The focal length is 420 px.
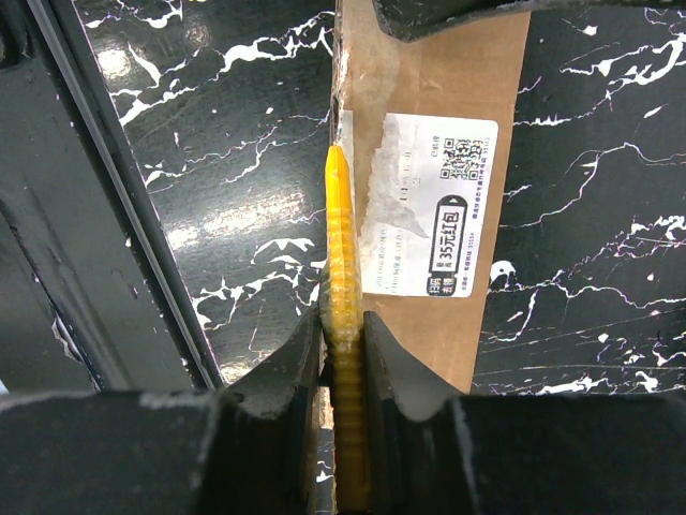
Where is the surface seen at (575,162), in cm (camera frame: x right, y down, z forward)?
(13.3, -5.8, 24.3)

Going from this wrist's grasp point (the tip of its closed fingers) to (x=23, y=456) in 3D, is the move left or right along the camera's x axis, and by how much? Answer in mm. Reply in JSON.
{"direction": "left", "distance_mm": 22}

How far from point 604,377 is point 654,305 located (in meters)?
0.060

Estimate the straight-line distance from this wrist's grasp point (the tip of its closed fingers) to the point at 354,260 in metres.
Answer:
0.030

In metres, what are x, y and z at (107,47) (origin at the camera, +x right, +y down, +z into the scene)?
(-0.125, -0.112, 0.217)

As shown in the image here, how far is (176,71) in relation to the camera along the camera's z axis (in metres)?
0.222

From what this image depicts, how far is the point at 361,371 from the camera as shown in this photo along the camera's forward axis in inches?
4.38

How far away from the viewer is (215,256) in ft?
0.840

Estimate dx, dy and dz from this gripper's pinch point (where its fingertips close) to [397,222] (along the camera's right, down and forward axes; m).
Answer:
(0.023, -0.036, 0.026)

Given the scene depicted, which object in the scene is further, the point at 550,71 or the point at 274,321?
the point at 274,321

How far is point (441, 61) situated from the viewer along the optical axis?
0.156 meters

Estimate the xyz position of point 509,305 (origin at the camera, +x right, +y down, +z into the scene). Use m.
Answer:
(0.105, 0.028, 0.272)

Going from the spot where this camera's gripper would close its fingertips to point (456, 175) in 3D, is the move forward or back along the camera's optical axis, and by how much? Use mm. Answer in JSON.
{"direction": "forward", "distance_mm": 21}

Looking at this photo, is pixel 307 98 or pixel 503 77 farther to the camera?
pixel 307 98

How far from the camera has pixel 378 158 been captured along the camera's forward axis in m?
0.167

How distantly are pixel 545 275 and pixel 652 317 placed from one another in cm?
8.4

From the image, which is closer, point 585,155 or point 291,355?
point 291,355

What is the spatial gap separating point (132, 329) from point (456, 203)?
0.218 meters

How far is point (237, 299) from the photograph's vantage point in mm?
266

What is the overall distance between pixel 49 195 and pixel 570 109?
11.84 inches

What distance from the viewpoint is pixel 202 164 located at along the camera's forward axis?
0.238 meters

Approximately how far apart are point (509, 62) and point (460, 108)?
0.024m

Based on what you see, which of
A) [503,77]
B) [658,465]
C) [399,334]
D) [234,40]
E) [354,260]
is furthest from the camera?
[234,40]

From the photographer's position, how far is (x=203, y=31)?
216 millimetres

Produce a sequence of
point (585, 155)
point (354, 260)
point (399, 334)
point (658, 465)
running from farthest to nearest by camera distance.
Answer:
point (585, 155) > point (399, 334) > point (354, 260) > point (658, 465)

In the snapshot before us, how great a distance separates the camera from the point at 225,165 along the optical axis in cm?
23.9

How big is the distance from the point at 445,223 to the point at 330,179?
0.065 metres
